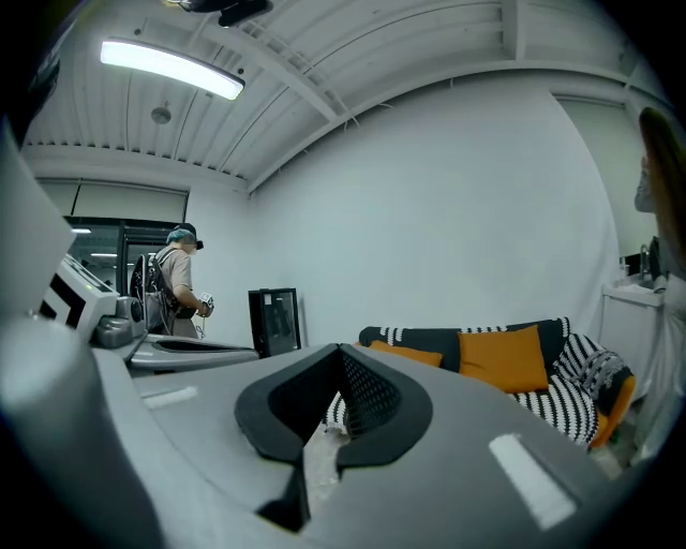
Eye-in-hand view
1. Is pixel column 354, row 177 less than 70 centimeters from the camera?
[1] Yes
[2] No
2
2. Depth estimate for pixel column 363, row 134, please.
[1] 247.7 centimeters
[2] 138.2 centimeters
2
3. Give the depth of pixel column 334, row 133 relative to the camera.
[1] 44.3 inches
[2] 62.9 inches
2
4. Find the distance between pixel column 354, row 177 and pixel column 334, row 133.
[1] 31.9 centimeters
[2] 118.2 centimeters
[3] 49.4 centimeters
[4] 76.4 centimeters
4
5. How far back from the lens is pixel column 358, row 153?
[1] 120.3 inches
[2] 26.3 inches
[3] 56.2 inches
3
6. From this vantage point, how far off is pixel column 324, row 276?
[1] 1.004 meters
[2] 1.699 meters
2
